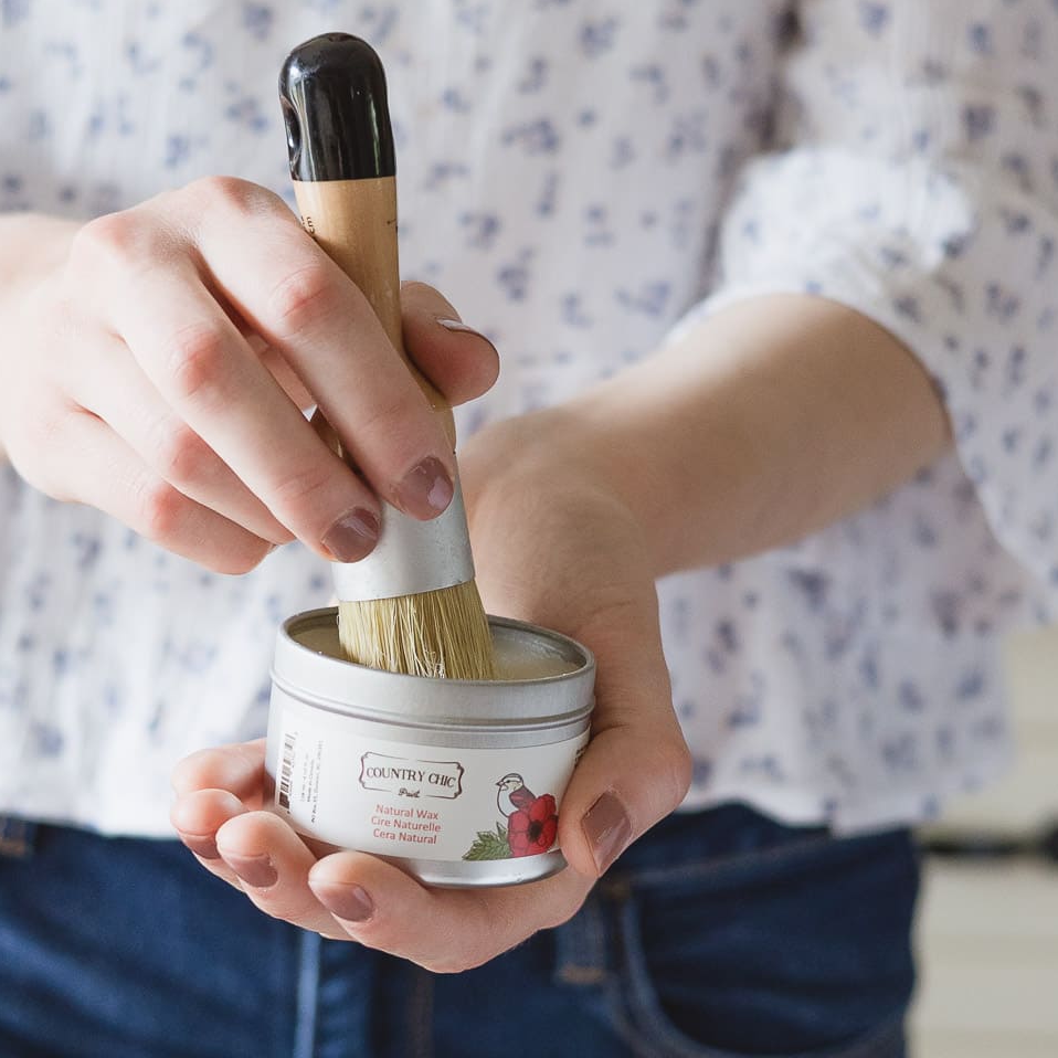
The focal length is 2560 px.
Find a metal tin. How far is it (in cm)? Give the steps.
Position in the image: (431, 753)
Endpoints: (268, 733), (573, 770)
Size in pixels = √((573 - 268)² + (770 - 733)²) = 307 px
Physical size ≈ 7.7 cm
Distance from the camera = focal length × physical size / size in pixels = 2560 × 7.7 / 307 = 64.2 cm
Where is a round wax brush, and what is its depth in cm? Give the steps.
Position in the image: (361, 236)
Endpoints: (321, 38), (431, 674)
Size in pixels = √((431 - 321)² + (674 - 38)²) = 645 px
Physical size ≈ 16.3 cm
Distance from the camera = focal length × physical size / size in pixels = 2560 × 16.3 / 645 = 64.7 cm
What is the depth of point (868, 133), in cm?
91.8
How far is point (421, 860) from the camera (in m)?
0.643
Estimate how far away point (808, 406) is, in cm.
81.2
